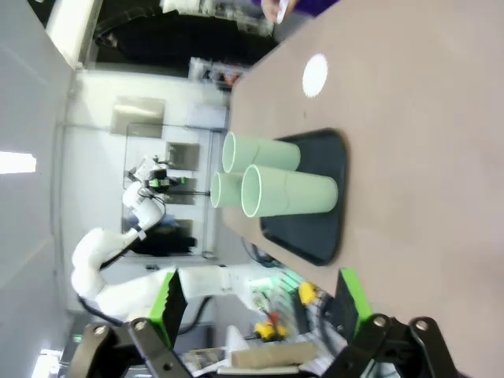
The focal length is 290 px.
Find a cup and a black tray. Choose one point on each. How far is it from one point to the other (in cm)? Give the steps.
Cup: at (273, 192), depth: about 44.4 cm
Black tray: at (310, 235), depth: about 58.2 cm
Difference in the image plane: about 12.3 cm
Depth difference = 58.2 - 44.4 = 13.8 cm
Distance = sqrt(difference in the image plane^2 + depth difference^2) = sqrt(12.3^2 + 13.8^2) = 18.5 cm
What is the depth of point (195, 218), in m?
4.383
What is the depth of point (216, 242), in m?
4.395
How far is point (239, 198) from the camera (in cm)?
67.6
